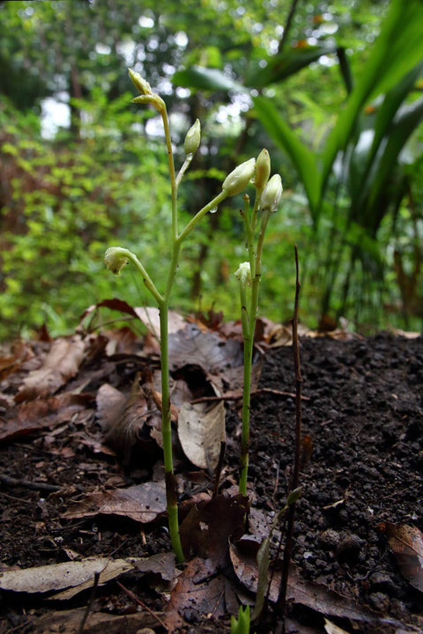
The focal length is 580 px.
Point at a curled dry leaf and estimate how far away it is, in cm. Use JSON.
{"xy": [124, 503], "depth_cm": 27.6}
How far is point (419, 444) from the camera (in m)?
0.30
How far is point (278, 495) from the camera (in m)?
0.28
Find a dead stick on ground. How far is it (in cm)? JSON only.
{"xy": [298, 446], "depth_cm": 21.3}
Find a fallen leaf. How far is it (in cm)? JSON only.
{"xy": [302, 592], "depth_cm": 22.8}
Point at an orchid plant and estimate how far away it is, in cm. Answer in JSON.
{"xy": [174, 253], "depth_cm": 22.2}
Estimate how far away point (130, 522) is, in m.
0.27
